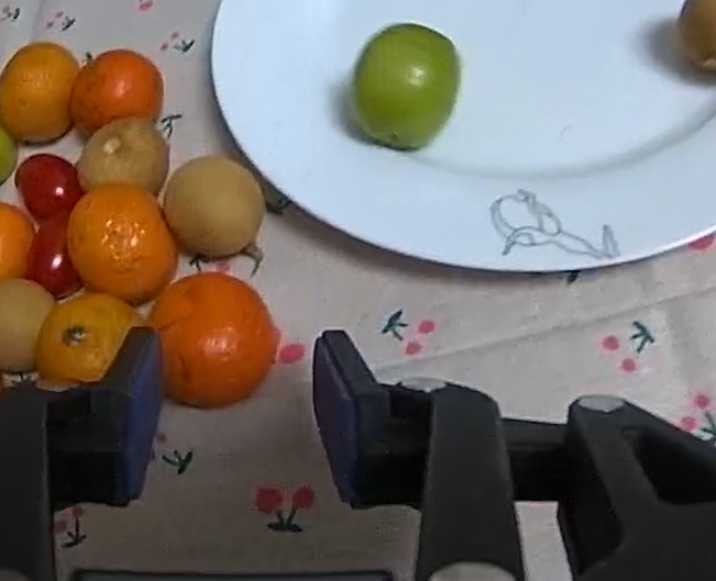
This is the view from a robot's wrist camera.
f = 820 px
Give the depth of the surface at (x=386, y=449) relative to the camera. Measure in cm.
The z-distance from the camera to the surface at (x=386, y=449) is 10.4 centimetres.
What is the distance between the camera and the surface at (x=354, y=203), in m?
In camera coordinates, the surface at (x=354, y=203) has a depth of 0.211 metres.
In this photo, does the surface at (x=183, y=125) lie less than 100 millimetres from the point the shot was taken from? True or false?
false
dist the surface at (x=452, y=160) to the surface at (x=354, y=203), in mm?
A string stretched from the surface at (x=452, y=160) to the surface at (x=354, y=203) would measure 31 millimetres.
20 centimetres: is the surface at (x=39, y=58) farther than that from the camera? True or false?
true
